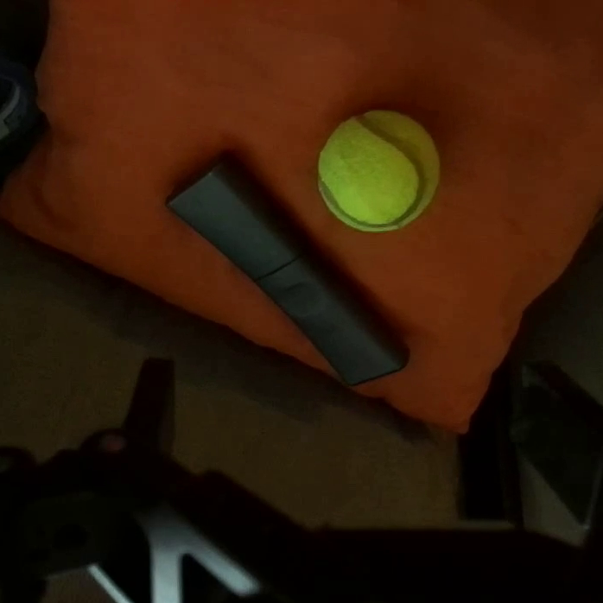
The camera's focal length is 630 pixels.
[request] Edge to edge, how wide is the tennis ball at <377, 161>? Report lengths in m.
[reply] 0.06 m.
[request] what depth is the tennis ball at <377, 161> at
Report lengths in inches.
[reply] 12 in.
